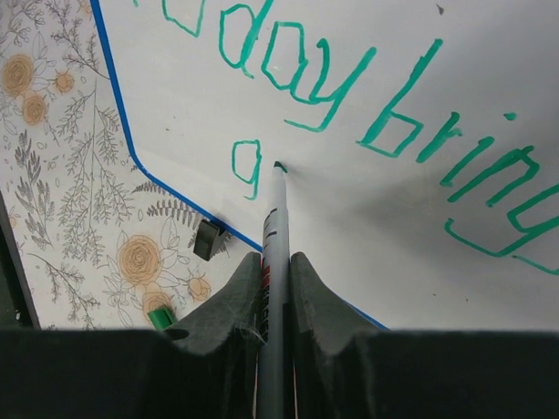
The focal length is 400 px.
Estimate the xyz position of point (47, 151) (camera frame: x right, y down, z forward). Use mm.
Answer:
(-205, -51, 345)

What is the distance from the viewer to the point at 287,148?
182mm

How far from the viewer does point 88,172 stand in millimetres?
332

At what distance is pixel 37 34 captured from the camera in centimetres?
35.7

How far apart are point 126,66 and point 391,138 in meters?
0.148

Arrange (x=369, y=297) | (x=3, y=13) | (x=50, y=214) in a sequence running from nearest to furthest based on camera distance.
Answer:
(x=369, y=297), (x=50, y=214), (x=3, y=13)

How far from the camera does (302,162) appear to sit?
0.182m

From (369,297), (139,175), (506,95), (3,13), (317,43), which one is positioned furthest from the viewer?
(3,13)

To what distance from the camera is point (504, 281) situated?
162 millimetres

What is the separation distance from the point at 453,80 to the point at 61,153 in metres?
0.328

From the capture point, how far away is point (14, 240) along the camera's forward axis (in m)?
0.357

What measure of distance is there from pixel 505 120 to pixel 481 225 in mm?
46

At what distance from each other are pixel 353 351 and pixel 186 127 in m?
0.196

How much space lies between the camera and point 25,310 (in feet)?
1.133

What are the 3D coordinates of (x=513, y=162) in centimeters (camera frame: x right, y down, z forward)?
(7.6, -1.5, 12.7)

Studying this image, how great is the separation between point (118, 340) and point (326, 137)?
0.460 feet

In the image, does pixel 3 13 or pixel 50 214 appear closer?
pixel 50 214

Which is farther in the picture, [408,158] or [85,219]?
[85,219]

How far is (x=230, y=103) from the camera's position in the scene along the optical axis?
183 mm

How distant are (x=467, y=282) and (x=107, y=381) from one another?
0.572ft

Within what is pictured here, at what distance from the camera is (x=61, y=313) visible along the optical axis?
33.1 centimetres

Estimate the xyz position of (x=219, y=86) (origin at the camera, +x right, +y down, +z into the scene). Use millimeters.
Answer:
(-27, -56, 179)

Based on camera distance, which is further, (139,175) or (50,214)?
(50,214)
